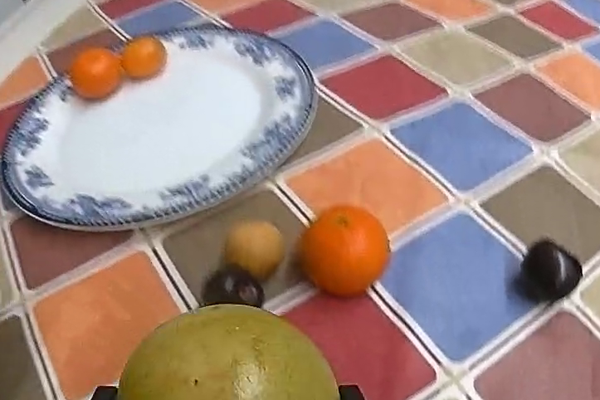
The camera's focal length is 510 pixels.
1. Suppose a robot labels objects in order along a horizontal pass, and the large green-yellow fruit at pixel (226, 399) gets an earlier label than the orange at pixel (345, 246). Did it start at the left or right?
left
2. In which direction, leftward or rightward from the camera, would a sideways sweep of the large green-yellow fruit at pixel (226, 399) bring it into contact with the orange at pixel (345, 246)?
rightward
3. If this scene were split into depth-ordered layers for compositing, would the layer for the large green-yellow fruit at pixel (226, 399) sit below the layer for the orange at pixel (345, 246)?
no
